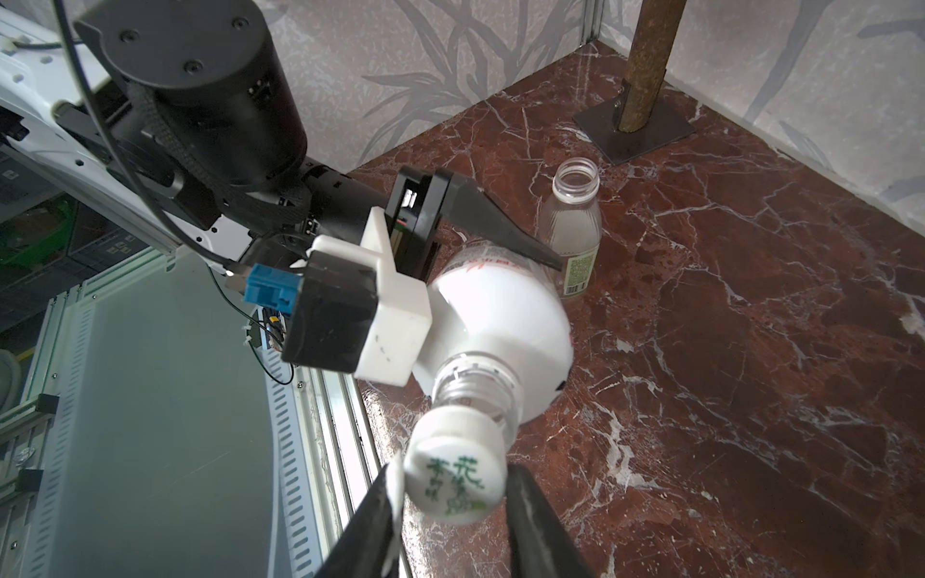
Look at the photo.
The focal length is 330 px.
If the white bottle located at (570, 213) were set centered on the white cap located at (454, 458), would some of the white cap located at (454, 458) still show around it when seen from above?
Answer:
No.
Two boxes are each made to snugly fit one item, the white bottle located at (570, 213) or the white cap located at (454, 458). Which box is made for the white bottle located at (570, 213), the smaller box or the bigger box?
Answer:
The bigger box.
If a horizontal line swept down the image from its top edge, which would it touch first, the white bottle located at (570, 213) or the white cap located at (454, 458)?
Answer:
The white bottle.
